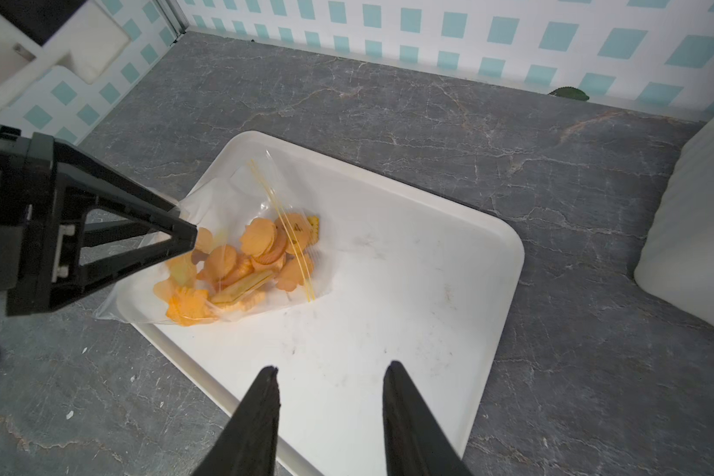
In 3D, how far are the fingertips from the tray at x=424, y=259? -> 22.7 centimeters
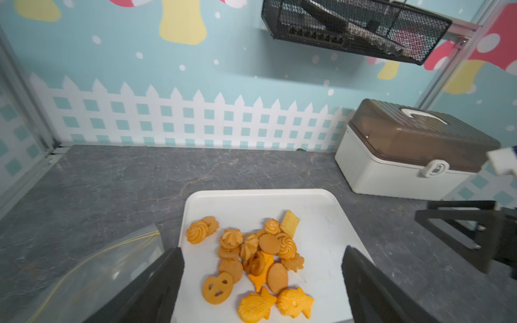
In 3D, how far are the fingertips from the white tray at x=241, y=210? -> 33.4 centimeters
